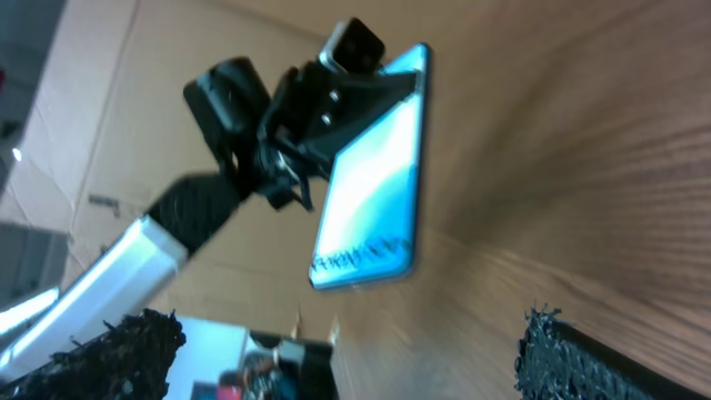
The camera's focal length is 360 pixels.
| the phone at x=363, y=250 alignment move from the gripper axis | right by 5 mm / down by 26 mm |
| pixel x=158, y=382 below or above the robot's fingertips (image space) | below |
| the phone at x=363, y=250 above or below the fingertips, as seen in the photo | above |
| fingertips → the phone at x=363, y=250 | 84 mm |
